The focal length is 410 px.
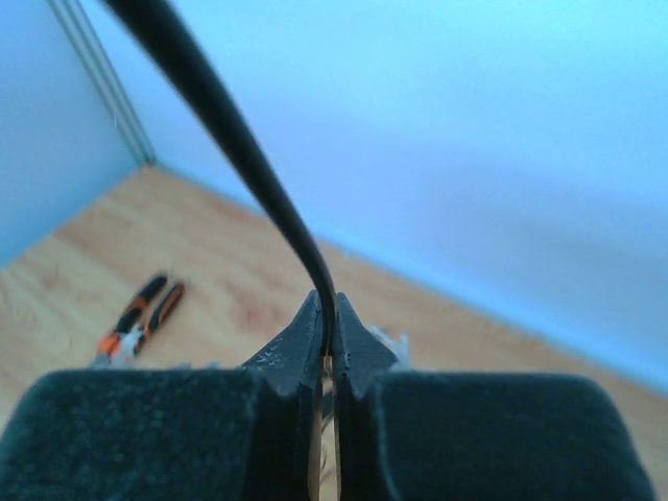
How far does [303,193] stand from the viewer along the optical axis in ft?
1.98

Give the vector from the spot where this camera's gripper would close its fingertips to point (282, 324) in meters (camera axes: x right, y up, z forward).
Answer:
(-0.058, -0.081, 0.385)

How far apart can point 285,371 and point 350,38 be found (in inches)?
15.04

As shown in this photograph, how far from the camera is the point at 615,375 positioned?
0.45 m

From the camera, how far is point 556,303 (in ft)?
1.50

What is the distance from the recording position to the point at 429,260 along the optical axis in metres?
0.54

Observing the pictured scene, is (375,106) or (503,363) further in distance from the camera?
(503,363)

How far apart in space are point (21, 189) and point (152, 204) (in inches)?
8.26

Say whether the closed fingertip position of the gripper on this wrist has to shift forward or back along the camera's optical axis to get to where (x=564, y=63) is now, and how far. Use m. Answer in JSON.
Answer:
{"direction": "forward", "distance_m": 0.148}

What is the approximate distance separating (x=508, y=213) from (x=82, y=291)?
0.59 m

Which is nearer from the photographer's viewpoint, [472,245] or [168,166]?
[472,245]

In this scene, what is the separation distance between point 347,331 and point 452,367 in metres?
0.41

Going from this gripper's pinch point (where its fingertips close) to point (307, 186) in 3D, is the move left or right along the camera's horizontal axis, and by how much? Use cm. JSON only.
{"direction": "left", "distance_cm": 2.8}

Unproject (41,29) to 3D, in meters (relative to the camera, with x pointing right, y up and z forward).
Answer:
(-0.450, 0.338, 0.623)

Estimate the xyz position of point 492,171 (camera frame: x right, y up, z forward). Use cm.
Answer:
(15.6, 7.4, 39.3)

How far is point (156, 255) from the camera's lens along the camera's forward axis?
639 mm

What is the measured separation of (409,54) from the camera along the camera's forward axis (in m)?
0.36

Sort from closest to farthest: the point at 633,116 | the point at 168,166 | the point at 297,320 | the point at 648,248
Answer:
the point at 297,320 → the point at 633,116 → the point at 648,248 → the point at 168,166

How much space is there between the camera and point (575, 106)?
0.31 meters

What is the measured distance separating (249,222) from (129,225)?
21.4 cm

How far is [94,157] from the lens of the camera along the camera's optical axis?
0.76 meters

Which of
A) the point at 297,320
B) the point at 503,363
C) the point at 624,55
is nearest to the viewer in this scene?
the point at 297,320

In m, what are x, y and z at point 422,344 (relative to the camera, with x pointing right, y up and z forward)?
(0.111, -0.118, 0.494)

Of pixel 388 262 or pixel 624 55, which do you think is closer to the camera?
pixel 624 55

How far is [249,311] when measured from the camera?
0.55 m

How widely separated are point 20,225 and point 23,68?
25.8 cm

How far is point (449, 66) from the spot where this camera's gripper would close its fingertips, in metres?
0.29
